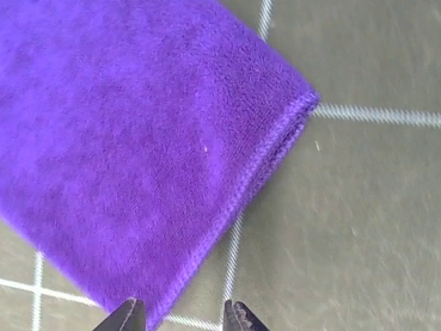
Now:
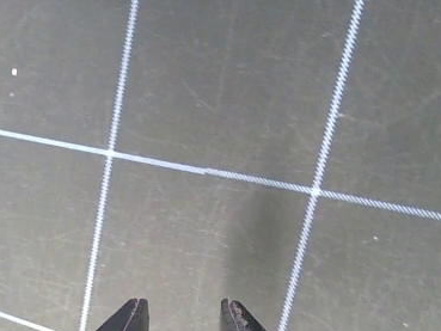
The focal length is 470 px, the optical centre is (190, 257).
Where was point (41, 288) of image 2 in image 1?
out of view
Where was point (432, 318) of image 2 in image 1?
[380, 222]
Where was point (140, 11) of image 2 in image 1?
out of view
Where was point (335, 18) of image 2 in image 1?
out of view
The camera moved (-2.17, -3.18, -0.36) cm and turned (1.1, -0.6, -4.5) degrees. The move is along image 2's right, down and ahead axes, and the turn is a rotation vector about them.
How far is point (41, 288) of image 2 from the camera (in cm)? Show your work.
Same point in image 1: out of view, so can't triangulate
Estimated depth ≈ 27.5 cm
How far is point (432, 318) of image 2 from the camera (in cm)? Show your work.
Same point in image 1: (380, 222)
Lens distortion: small
With the camera's turn undone = (380, 222) rotated by (-1.1, 0.6, 4.5) degrees = (387, 246)
Disparity in y = 246 - 318 = -72 px
Pixels from centre = 246 - 257 = -11 px
Depth = (focal length * move down - pixels from centre * move ahead) / disparity = (470 * (-3.18) - (-11) * (-0.36)) / (-72) = (-1494.6 - 3.96) / (-72) = -1498.56 / (-72) = 20.8 cm
